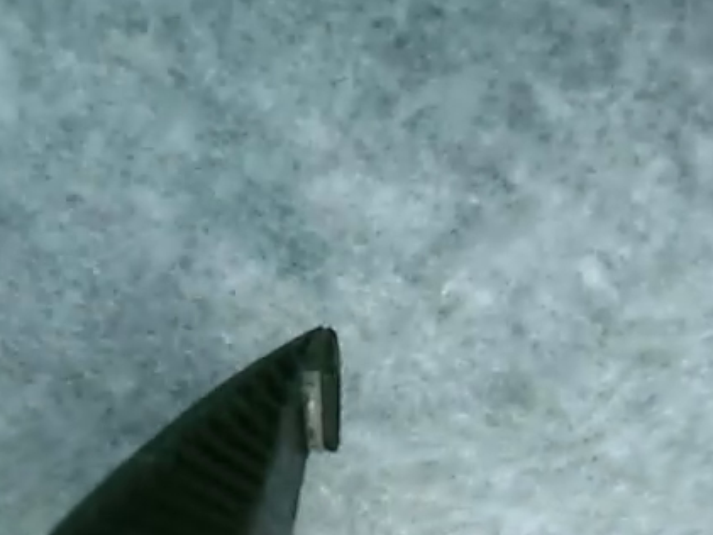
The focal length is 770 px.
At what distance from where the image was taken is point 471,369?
0.142 m

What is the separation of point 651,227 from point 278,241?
0.064 metres

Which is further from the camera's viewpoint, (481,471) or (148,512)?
(481,471)

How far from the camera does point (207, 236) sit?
134 millimetres

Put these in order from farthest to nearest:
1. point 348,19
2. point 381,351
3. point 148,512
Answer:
point 381,351 → point 348,19 → point 148,512

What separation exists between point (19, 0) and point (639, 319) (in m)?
0.114

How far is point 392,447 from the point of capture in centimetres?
15.1

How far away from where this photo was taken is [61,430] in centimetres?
15.4

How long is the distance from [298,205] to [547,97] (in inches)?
1.76

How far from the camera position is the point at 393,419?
0.148 m

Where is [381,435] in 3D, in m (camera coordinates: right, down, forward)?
(0.005, 0.032, 0.150)

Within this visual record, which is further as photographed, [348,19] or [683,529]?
[683,529]

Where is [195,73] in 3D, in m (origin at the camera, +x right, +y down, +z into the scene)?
(-0.025, -0.030, 0.121)

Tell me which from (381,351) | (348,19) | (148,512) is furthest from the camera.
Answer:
(381,351)

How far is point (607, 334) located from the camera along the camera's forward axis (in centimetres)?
13.8

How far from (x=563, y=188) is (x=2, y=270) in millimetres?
97

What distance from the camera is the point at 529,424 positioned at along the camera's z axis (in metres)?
0.147

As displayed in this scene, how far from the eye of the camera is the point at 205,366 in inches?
5.73

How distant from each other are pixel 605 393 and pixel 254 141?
7.9cm

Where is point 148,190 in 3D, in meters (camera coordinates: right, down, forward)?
(-0.035, -0.013, 0.130)

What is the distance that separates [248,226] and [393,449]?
0.174 feet

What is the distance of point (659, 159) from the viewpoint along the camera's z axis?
12.2cm

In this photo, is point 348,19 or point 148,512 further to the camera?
point 348,19
